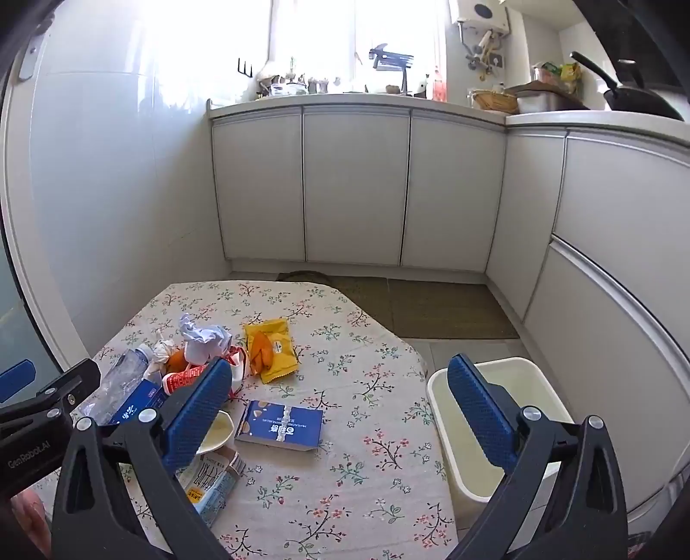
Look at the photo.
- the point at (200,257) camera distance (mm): 980
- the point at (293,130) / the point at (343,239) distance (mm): 487
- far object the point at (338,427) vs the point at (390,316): point at (390,316)
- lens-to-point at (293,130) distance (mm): 880
